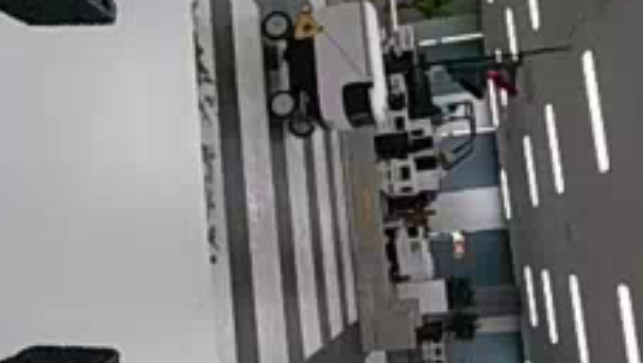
Query: What's the depth of pixel (x=134, y=219) in this frame? Tell me briefly.
Result: From where the picture was taken, pixel (x=134, y=219) is about 1.6 feet away.
Query: How far is it from pixel (x=134, y=219) over to pixel (x=287, y=38)? Tell me briefly.
Result: The actual distance between pixel (x=134, y=219) and pixel (x=287, y=38) is close to 11.7 feet.
Query: Is pixel (x=480, y=259) more remote from the camera than pixel (x=307, y=97)?
Result: yes
Query: How far is pixel (x=281, y=265) from where the picture was taken? Tell me briefly.
Result: From the lens, pixel (x=281, y=265) is about 12.2 feet away.
Query: depth from camera for pixel (x=222, y=46)
Tell me briefly.
Result: The distance from the camera to pixel (x=222, y=46) is 10.2 feet.
Query: Is pixel (x=211, y=151) more than 4 feet from where the picture was taken?
Result: yes
Query: Pixel (x=287, y=38) is how far from the camera? Tell me briefly.
Result: Relative to the camera, pixel (x=287, y=38) sits at a depth of 12.9 feet.
